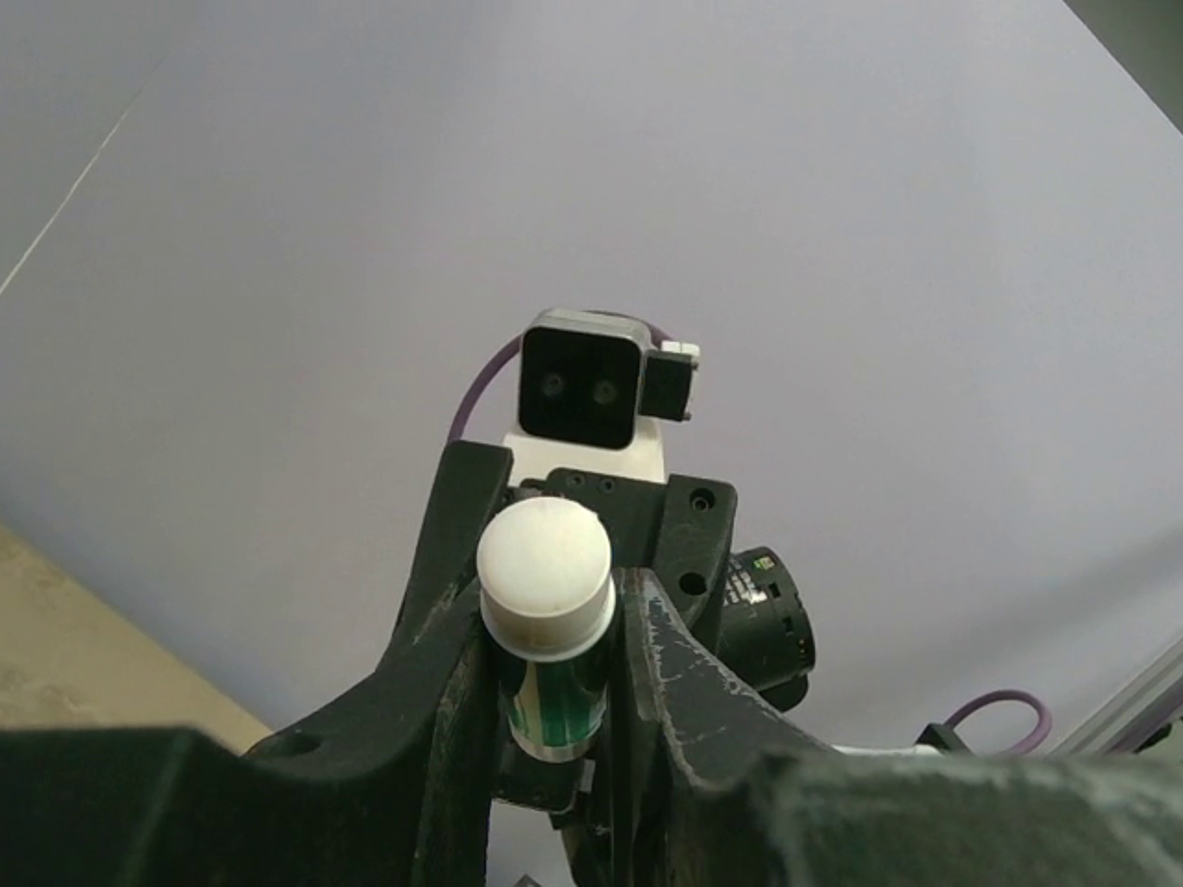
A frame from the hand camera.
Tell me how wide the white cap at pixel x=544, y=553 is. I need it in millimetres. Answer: About 17 millimetres
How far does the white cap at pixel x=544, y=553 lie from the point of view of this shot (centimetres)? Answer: About 10.6 centimetres
